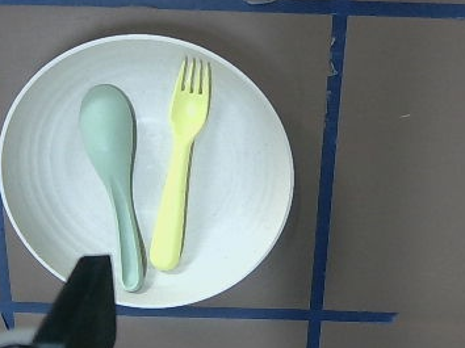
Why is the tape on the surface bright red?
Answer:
It isn't red; the tape is blue.
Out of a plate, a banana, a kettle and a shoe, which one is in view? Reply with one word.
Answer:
Plate
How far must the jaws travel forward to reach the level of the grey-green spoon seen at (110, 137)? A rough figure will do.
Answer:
It's 25 cm.
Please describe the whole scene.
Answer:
A round white plate sits on a grey-brown surface marked with strips of blue tape. A pale green spoon and a yellow fork lie side by side on the plate. A dark shape, probably part of the gripper, shows at the lower left.
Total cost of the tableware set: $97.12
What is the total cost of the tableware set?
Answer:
The tableware set costs $97.12 in total.
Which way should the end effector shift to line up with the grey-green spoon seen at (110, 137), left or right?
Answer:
Left for the grey-green spoon seen at (110, 137).
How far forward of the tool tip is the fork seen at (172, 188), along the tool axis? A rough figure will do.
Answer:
About 26 cm, forward only.
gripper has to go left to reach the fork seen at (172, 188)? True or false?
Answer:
true
